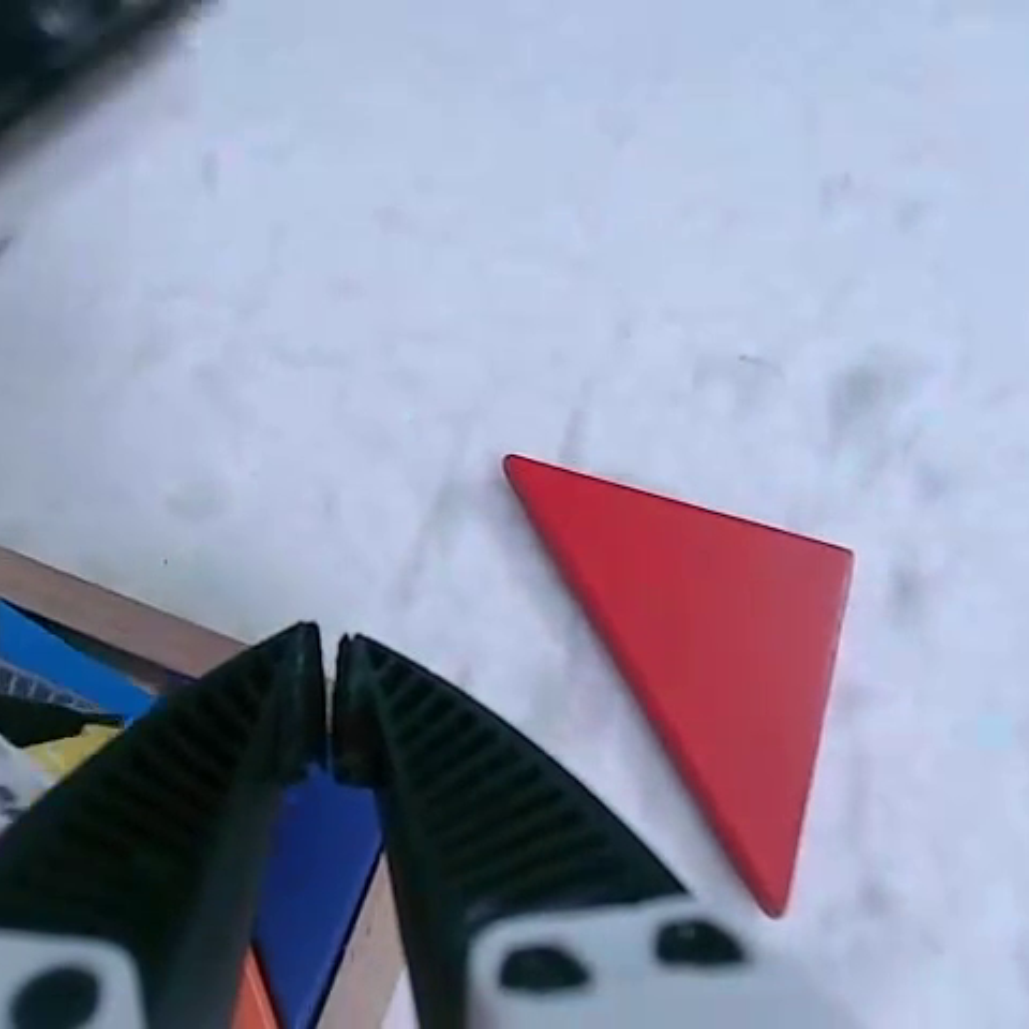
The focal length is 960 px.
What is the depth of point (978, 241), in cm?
22.7
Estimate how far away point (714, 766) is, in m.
0.177
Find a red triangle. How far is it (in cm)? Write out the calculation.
Position in the image: (719, 609)
Edge pixels: (636, 690), (851, 563)
Size in the image = √((851 - 636)² + (690 - 563)²) = 250 px
Physical size ≈ 5.0 cm
Distance from the camera = focal length × physical size / size in the image = 960 × 5.0 / 250 = 19.2 cm
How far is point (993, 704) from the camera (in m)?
0.186
